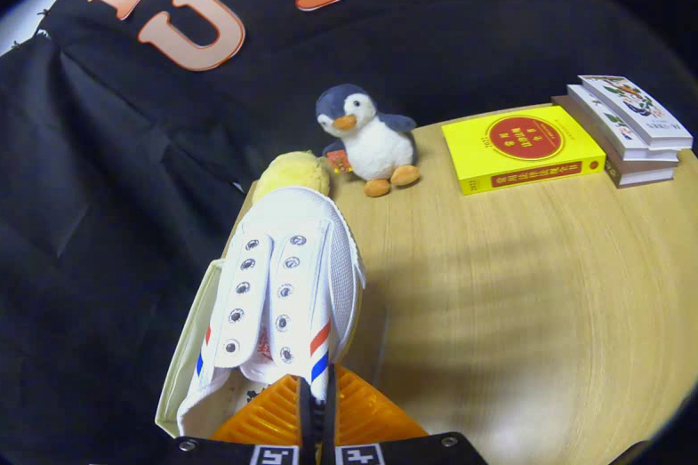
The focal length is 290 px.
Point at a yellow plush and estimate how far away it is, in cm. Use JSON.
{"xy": [292, 175], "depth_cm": 50.0}
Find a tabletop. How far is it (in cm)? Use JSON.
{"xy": [538, 300], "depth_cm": 25.8}
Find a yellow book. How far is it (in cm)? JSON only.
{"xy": [522, 148], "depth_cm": 34.0}
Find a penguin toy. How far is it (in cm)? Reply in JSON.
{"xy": [367, 140], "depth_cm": 43.9}
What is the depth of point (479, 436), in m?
0.205
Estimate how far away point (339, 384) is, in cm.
11.3
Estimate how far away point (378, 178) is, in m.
0.478
